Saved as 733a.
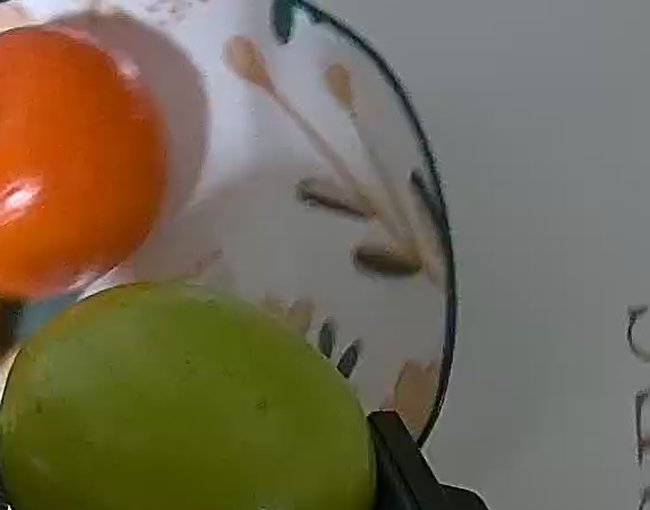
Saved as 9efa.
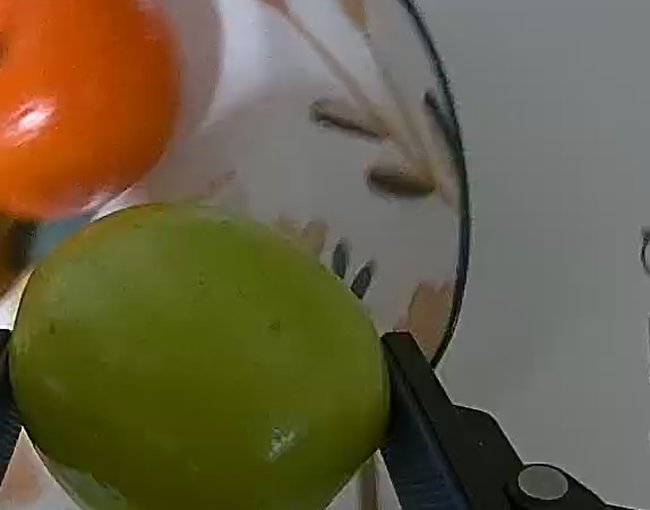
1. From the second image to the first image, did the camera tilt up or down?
up
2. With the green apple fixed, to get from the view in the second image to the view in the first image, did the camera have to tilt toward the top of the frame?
yes
